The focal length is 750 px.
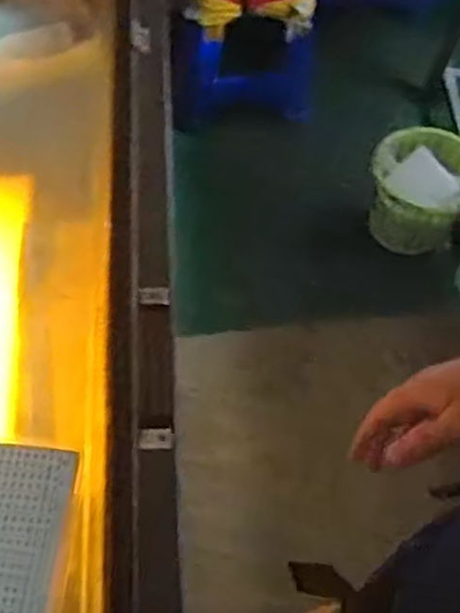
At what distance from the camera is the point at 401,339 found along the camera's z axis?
1.69m

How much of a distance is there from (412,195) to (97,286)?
3.899 ft

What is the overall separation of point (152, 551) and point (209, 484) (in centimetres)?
77.0

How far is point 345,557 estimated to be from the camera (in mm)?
1460

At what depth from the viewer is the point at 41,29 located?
1.11 m

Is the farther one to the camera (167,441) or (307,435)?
(307,435)

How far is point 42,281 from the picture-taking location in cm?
90.4

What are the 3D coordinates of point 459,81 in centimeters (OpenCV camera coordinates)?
(60.3, -59.7, 207.6)

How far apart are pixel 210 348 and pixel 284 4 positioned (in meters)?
0.87

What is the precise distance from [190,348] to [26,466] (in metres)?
0.87

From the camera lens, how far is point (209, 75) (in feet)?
6.31

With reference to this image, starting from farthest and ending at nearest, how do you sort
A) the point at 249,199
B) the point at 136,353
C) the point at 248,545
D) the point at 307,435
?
the point at 249,199, the point at 307,435, the point at 248,545, the point at 136,353

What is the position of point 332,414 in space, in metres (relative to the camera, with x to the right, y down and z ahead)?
(0.215, 0.230, 1.616)

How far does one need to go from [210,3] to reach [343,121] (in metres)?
0.51

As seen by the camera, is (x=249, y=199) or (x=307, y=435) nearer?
(x=307, y=435)

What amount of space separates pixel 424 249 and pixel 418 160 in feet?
0.75

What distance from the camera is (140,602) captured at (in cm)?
68.2

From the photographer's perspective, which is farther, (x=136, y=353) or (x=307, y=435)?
(x=307, y=435)

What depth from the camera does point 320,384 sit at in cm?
163.5

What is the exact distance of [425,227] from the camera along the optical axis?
1.86 metres

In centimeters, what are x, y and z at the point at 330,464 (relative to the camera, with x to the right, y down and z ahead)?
(20.5, 32.5, 157.0)

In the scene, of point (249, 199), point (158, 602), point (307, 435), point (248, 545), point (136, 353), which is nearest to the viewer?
point (158, 602)

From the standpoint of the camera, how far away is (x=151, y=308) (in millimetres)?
803
